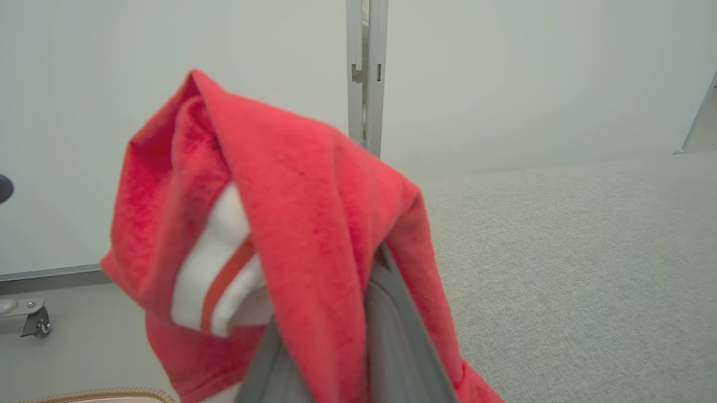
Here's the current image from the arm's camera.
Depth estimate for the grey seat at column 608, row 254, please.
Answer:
I'd say 35.8 cm.
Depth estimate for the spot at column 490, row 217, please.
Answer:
I'd say 42.7 cm.
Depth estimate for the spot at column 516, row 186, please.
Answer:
I'd say 50.4 cm.
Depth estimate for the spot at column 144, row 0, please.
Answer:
I'd say 53.4 cm.
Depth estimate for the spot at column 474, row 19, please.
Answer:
I'd say 68.9 cm.
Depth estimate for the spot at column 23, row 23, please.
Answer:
I'd say 49.6 cm.
